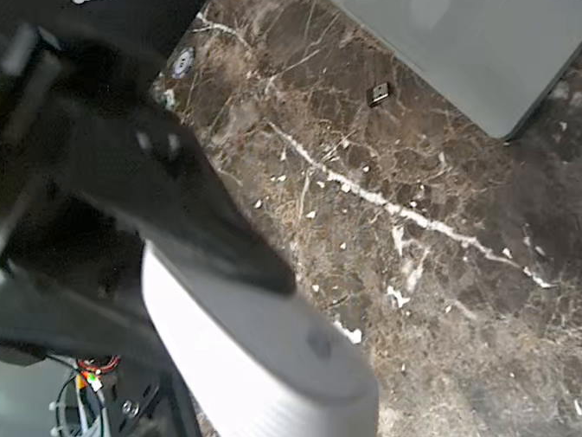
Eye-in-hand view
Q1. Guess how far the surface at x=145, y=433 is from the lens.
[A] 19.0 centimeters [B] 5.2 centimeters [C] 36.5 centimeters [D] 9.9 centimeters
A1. [D]

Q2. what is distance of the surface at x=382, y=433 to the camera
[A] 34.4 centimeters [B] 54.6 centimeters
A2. [A]

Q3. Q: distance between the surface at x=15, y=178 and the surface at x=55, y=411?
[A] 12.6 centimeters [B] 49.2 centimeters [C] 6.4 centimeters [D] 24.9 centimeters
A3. [B]

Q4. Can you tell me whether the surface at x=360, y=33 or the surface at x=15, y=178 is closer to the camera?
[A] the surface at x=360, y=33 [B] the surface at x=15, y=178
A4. [B]

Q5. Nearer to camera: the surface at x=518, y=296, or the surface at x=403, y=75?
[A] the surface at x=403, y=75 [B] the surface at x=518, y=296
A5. [B]

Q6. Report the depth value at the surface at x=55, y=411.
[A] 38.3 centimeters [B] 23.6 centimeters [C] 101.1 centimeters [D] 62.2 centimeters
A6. [D]

